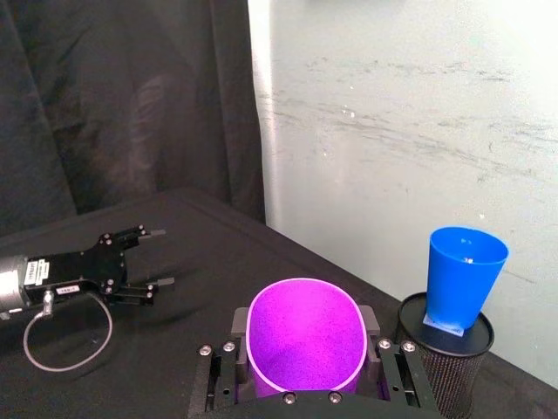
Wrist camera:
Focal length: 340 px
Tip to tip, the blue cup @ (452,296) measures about 3.7 in.
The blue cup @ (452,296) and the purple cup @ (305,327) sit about 7.6 in from each other.
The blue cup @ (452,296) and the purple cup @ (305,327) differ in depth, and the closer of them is the purple cup.
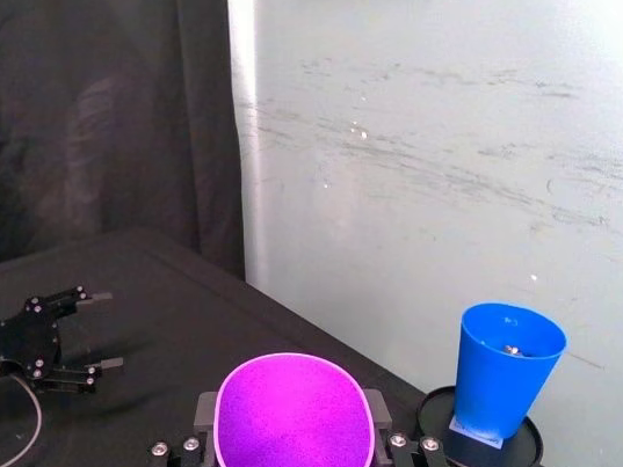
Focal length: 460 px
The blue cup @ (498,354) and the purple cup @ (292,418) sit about 7.0 in from each other.
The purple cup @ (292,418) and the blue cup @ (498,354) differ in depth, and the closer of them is the purple cup.
